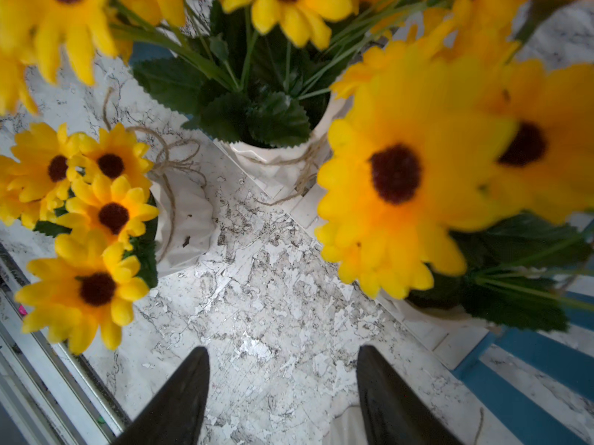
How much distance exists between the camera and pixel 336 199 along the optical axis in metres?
0.074

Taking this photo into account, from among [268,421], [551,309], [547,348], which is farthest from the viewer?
[268,421]

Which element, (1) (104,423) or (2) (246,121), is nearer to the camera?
(2) (246,121)

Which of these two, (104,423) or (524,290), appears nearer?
(524,290)

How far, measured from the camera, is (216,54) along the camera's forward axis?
0.112 m

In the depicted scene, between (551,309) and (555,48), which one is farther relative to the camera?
(555,48)

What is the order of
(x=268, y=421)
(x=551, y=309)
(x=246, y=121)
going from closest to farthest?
(x=551, y=309), (x=246, y=121), (x=268, y=421)

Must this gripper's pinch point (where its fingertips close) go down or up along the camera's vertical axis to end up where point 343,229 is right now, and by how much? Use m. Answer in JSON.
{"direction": "up", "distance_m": 0.048}

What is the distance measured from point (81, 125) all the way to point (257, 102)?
23.3 centimetres

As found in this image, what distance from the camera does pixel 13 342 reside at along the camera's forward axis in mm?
243

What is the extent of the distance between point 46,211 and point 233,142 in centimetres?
9.7

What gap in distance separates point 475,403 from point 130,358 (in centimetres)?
32.0

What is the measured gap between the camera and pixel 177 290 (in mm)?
240

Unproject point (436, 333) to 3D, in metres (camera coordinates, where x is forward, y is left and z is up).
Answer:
(0.225, -0.118, -0.089)

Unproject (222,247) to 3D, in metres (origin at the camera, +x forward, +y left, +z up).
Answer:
(0.238, 0.073, -0.023)

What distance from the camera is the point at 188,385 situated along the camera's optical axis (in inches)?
3.05

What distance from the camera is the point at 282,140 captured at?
139mm

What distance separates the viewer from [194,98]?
0.118 meters

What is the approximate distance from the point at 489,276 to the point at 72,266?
175 mm

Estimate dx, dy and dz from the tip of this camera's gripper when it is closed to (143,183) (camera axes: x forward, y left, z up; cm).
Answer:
(1.7, 6.6, 6.7)

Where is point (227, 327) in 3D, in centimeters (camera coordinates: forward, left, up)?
(23.6, 6.8, -9.5)

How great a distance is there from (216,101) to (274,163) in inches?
1.79

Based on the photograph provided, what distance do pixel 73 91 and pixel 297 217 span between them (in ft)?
0.898

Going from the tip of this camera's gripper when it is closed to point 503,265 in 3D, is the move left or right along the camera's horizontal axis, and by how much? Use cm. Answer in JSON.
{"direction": "right", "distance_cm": 9.5}

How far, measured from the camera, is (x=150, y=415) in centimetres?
6.3

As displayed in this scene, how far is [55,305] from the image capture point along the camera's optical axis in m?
0.071

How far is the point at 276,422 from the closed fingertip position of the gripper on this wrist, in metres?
0.185
